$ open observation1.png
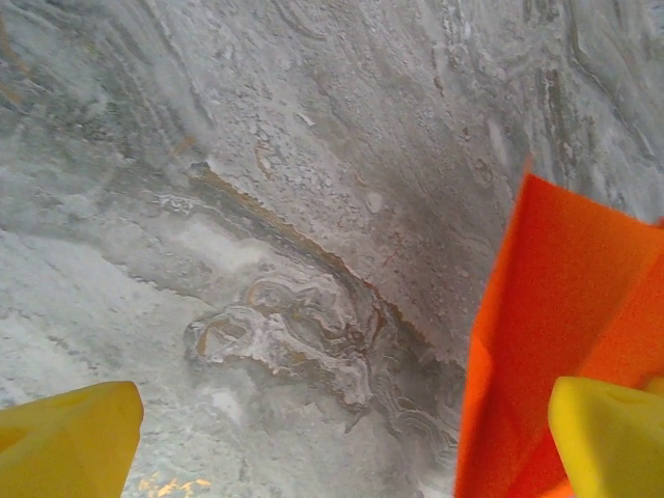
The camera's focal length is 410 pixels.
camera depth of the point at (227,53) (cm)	16
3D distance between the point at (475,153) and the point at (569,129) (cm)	12
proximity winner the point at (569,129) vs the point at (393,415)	point at (393,415)
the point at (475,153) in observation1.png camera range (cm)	25
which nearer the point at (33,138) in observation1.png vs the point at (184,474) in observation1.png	point at (33,138) in observation1.png
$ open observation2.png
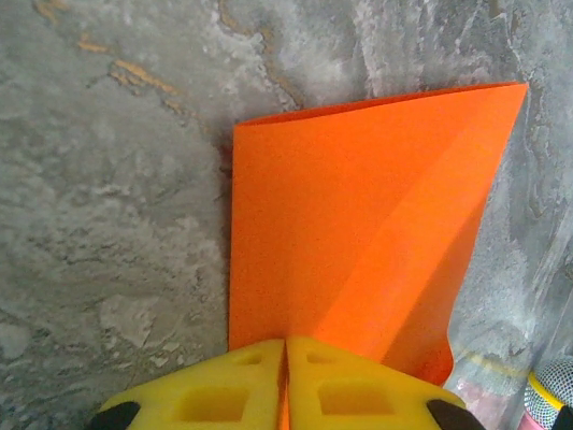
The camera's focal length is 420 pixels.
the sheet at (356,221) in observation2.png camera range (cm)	9
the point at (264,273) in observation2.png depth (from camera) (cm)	8
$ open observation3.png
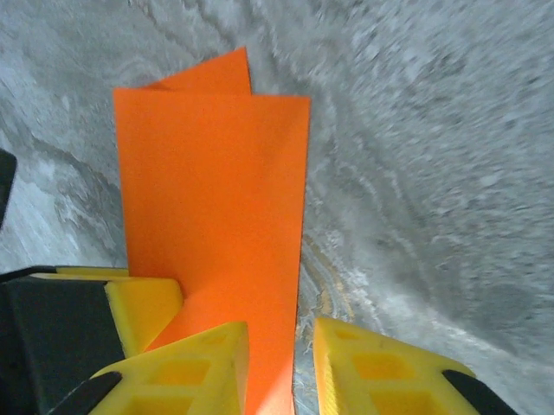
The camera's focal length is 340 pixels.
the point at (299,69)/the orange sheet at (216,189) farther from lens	orange sheet at (216,189)
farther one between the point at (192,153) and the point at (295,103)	point at (192,153)
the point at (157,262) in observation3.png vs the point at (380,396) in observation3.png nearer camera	point at (380,396) in observation3.png
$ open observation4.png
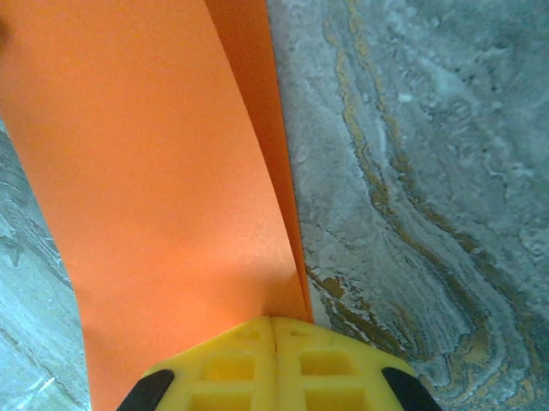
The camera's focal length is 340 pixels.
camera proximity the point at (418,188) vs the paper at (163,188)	point at (418,188)
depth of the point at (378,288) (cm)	7
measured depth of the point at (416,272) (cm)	7
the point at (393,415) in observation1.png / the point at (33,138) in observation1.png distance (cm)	20
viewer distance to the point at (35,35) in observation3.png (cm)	23
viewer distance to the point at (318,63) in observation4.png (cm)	6
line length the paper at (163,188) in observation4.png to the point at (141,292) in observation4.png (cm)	4
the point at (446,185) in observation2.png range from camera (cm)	12
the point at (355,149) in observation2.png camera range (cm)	8
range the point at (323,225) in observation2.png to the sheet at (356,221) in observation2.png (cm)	1
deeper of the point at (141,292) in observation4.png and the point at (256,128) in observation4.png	point at (141,292) in observation4.png
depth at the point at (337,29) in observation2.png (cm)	7
